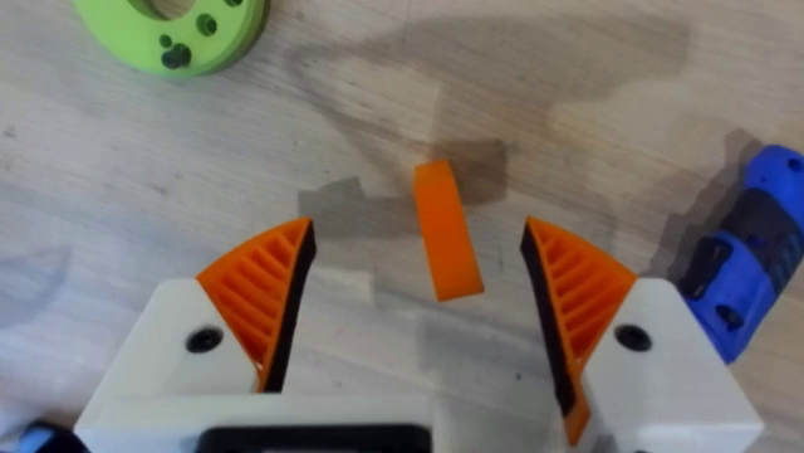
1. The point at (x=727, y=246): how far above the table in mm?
Its height is 31 millimetres.
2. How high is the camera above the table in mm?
The camera is at 261 millimetres.
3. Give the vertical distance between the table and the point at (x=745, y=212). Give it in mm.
Its height is 24 millimetres.
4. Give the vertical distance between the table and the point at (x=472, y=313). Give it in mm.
Its height is 0 millimetres.
